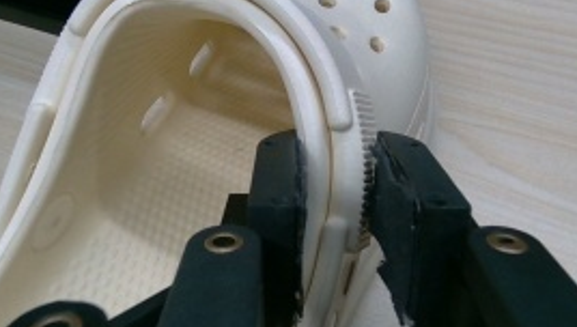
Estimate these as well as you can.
Input: what is distance of the point at (481, 276) to the camera
Use a full sentence.
Output: The image puts the point at (481, 276) at a depth of 6.5 cm.
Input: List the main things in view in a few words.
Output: cream clog, gripper jaws, pale wood-grain surface
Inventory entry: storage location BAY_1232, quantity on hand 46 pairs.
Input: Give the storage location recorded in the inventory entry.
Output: BAY_1232
Input: Could you check if the point at (479, 9) is closer to the camera than 10 cm? Write 1 for yes and 0 for no.
Output: 0
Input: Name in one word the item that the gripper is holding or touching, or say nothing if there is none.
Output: clog
Input: please estimate depth for the point at (336, 194)
Use a full sentence.
Output: Seen from the camera, the point at (336, 194) lies at a depth of 9.5 cm.
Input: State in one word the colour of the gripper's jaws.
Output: black
